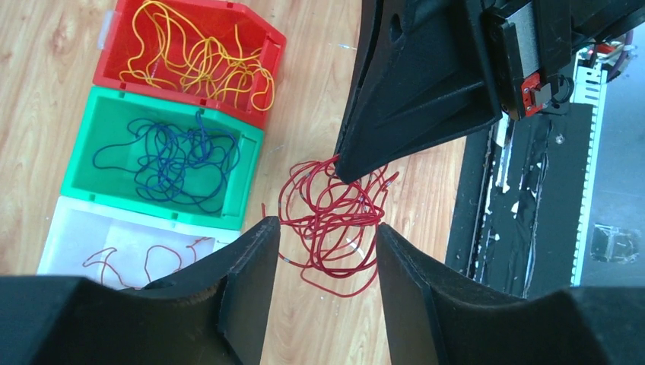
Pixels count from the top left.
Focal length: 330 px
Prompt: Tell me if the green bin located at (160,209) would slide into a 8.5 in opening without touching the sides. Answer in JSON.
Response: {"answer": true}

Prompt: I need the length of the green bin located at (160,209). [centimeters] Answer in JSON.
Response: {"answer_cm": 18.4}

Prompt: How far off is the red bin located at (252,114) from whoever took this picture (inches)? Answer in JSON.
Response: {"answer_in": 14.8}

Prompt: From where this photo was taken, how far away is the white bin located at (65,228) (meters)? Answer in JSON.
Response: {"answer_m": 0.339}

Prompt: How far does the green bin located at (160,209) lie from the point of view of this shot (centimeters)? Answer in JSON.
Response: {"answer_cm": 33.3}

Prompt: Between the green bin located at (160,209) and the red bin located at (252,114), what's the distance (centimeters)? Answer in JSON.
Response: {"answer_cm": 14.2}

